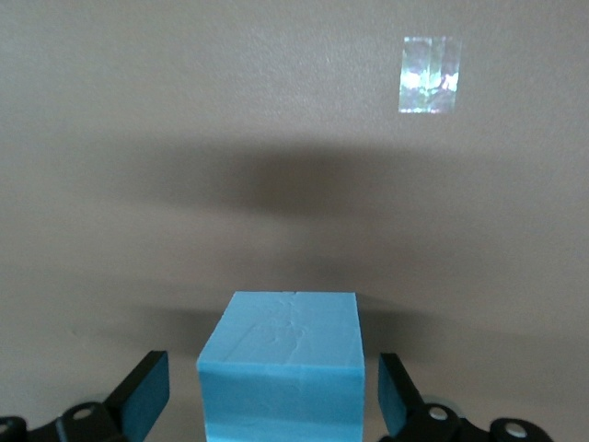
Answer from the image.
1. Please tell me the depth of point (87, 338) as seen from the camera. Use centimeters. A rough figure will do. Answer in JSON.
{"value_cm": 21}
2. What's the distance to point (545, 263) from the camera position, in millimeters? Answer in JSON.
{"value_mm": 178}
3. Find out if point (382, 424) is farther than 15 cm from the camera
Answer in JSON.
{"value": true}
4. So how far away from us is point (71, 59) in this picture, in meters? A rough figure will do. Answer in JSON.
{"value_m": 0.17}
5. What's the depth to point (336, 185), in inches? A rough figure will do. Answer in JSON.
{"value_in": 7}
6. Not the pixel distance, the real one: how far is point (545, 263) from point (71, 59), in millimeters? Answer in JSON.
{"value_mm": 252}
